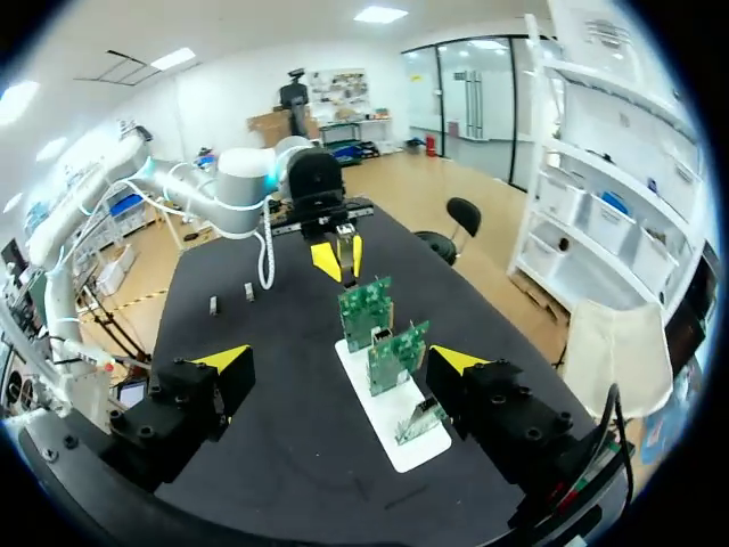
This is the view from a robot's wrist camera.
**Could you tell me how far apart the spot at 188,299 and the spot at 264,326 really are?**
The distance is about 257 mm.

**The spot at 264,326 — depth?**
It's about 420 mm away.

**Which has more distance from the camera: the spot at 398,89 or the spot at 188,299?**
I'd go with the spot at 398,89.

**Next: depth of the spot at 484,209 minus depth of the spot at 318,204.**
My estimate is 1916 mm.

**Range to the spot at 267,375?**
Estimated at 339 mm.

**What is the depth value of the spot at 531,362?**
About 283 mm.

